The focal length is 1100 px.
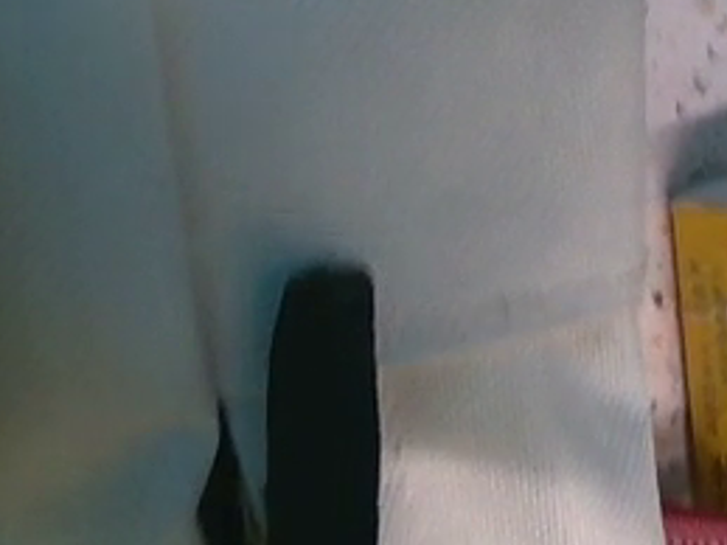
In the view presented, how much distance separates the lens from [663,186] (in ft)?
0.50

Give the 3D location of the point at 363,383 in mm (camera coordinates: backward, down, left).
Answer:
(-100, 10, 0)

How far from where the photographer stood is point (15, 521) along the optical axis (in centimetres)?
9.6

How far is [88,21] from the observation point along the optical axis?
89 millimetres

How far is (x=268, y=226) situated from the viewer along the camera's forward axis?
0.10 metres

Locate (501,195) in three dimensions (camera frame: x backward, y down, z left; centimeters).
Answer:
(-10.4, -0.7, -1.3)

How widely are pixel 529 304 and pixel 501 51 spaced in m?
0.02

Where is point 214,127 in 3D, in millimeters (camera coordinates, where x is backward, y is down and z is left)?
(-95, -12, 12)

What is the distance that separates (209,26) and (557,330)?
0.145 feet

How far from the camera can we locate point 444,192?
10.2cm

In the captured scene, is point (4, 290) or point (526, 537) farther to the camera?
point (526, 537)

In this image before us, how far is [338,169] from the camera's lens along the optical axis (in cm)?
9.9

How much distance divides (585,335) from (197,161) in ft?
0.14

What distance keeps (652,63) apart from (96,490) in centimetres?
9.2

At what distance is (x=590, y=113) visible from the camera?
10.4cm

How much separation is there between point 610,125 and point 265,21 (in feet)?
0.11

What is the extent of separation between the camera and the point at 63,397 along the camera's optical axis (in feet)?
0.31

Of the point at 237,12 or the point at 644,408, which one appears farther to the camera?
the point at 644,408

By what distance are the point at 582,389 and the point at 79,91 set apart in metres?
0.06

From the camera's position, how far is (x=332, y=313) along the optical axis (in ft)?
0.33
